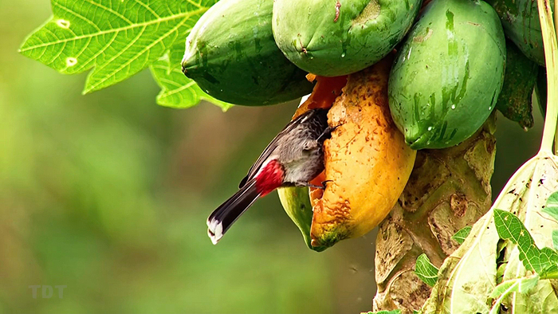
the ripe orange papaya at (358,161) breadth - 0.112 m.
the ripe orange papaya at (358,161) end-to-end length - 0.170 m.
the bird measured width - 0.063 m.
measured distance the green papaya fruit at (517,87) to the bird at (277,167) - 0.280 m.
